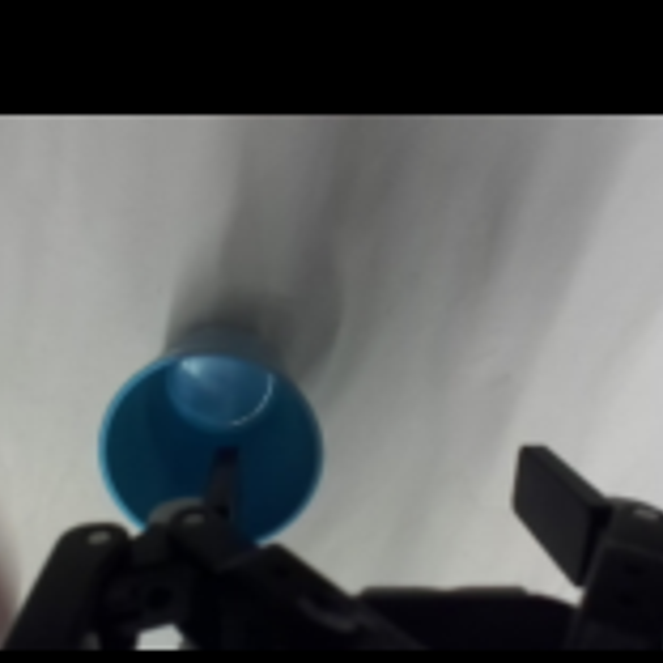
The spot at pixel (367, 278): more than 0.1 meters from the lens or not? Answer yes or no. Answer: Yes
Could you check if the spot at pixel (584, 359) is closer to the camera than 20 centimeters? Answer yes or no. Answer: No
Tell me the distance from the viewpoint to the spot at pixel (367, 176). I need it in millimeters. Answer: 240 millimeters
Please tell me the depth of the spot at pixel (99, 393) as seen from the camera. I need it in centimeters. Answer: 24.5 centimeters
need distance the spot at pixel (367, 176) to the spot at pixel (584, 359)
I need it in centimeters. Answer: 14.5 centimeters
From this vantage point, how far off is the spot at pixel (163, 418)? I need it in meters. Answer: 0.235 meters
